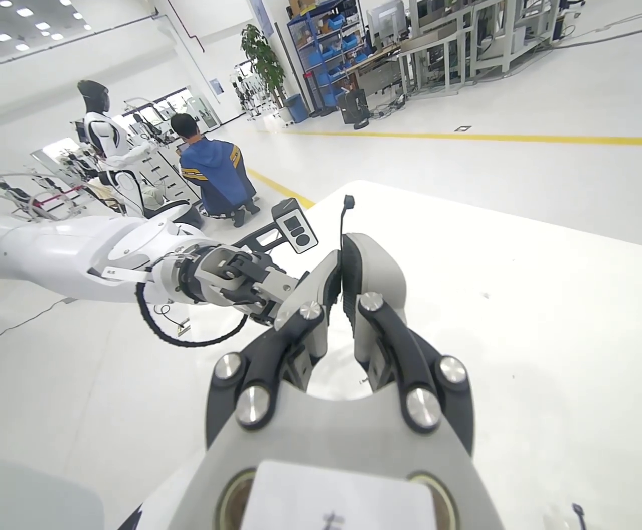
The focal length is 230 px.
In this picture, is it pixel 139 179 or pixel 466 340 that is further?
pixel 139 179

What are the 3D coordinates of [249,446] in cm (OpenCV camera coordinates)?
(-2.1, 4.6, 5.2)

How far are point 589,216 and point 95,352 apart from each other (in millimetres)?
3306

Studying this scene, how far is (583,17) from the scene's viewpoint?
10.525 ft

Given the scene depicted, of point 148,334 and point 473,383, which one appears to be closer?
point 473,383

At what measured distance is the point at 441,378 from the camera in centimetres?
6.6

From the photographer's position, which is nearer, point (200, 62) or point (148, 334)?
point (148, 334)

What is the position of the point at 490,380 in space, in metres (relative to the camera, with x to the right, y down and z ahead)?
(0.168, 0.148, 0.251)

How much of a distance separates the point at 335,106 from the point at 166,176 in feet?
10.850

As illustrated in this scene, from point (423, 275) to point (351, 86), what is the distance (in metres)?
4.307

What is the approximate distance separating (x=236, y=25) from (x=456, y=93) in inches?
201.88

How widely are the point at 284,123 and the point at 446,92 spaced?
11.803 ft

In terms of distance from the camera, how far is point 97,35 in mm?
4211

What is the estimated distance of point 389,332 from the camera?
0.075 metres

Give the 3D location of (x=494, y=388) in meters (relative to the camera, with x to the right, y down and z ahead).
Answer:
(0.168, 0.154, 0.244)

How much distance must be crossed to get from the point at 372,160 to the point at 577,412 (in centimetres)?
252.8

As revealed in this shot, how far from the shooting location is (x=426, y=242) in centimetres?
43.0

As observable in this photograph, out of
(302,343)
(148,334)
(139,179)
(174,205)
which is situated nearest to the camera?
(302,343)

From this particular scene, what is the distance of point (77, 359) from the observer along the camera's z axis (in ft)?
5.619

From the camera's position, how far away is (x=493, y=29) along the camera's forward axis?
2.735 metres

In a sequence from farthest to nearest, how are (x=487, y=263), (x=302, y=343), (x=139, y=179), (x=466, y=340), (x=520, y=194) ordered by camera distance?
1. (x=139, y=179)
2. (x=520, y=194)
3. (x=487, y=263)
4. (x=466, y=340)
5. (x=302, y=343)

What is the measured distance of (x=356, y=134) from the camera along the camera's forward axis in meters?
3.286

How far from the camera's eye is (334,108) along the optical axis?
15.020 feet
